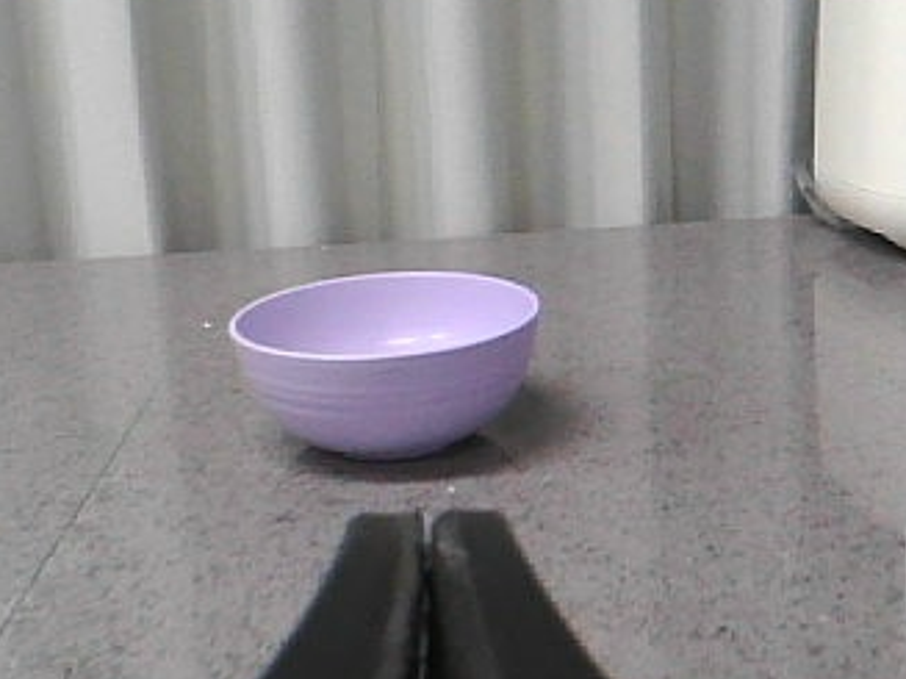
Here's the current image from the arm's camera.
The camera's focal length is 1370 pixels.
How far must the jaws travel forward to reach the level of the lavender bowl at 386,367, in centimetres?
Approx. 37.7 centimetres

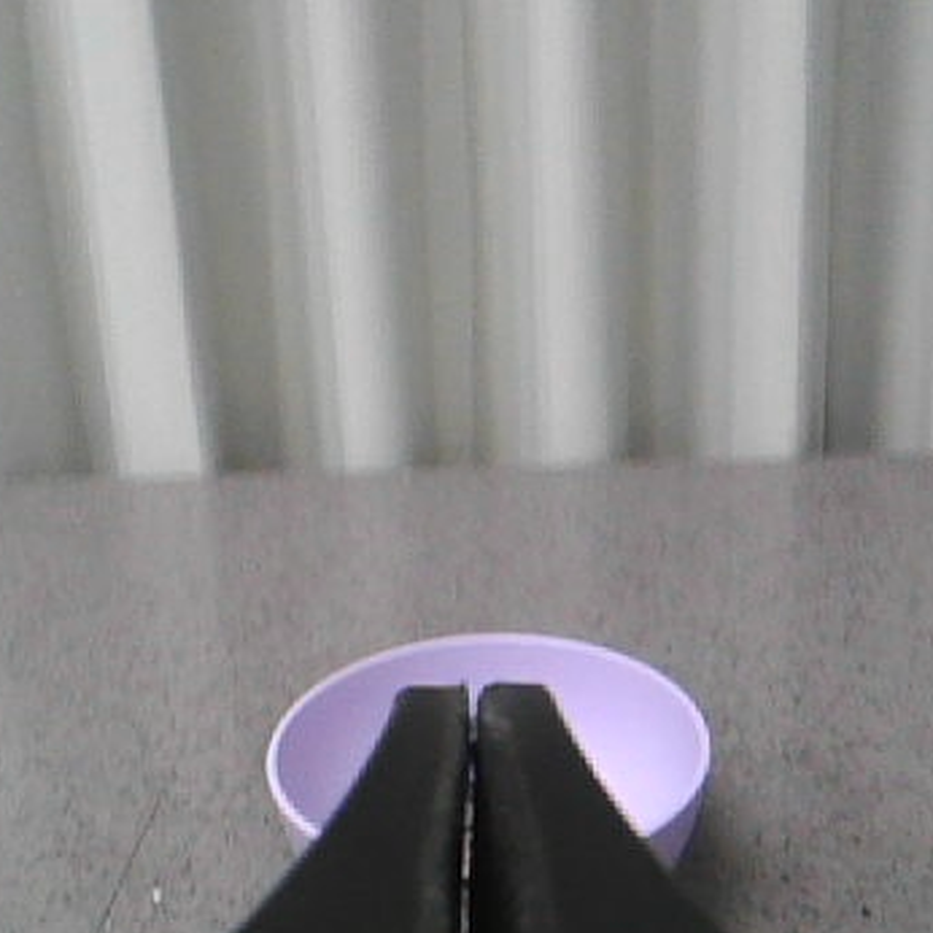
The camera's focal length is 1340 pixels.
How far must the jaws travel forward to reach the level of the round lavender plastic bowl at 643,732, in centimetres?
Approx. 27.5 centimetres

